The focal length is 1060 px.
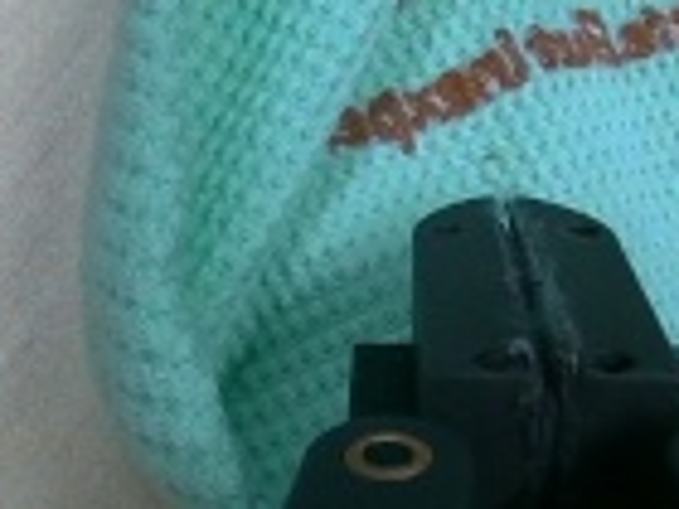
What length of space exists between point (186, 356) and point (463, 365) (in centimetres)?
2.5

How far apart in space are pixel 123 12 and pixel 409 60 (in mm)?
30

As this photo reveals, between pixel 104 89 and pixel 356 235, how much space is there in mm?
32

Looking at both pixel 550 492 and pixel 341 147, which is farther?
pixel 341 147

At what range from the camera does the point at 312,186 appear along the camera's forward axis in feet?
0.317

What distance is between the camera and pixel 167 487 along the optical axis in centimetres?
9.2

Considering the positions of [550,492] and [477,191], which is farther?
[477,191]

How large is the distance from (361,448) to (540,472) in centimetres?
1.4

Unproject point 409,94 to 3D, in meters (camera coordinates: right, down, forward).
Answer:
(0.007, -0.015, 0.101)

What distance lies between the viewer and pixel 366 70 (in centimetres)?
10.0

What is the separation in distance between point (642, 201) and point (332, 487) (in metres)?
0.061

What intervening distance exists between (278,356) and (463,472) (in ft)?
0.092

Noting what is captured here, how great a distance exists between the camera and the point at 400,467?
2.74 inches

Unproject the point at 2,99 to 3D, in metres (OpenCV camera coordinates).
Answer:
(-0.036, -0.017, 0.116)

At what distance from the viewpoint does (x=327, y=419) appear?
3.56 inches

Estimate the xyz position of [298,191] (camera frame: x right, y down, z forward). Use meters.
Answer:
(-0.004, -0.006, 0.096)

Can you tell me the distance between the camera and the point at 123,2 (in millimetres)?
114

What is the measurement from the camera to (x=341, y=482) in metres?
0.068

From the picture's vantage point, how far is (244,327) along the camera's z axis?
0.092 m

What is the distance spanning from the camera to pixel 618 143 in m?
0.118
